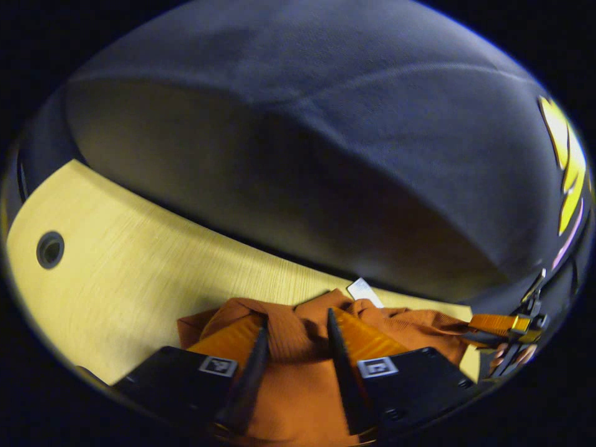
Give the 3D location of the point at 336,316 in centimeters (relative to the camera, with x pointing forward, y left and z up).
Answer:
(12.7, -2.7, -7.6)

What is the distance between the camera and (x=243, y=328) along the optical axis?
105 millimetres

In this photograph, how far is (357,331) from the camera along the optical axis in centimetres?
10.0

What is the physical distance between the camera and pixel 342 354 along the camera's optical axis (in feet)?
0.263

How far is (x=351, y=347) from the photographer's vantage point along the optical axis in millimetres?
84

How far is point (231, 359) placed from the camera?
0.072 meters

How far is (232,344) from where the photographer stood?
0.086 m

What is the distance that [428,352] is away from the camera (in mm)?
58

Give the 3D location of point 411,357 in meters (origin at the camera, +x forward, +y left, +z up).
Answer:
(0.059, -0.051, -0.069)

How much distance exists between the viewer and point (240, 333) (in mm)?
99

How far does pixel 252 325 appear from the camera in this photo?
0.110 meters
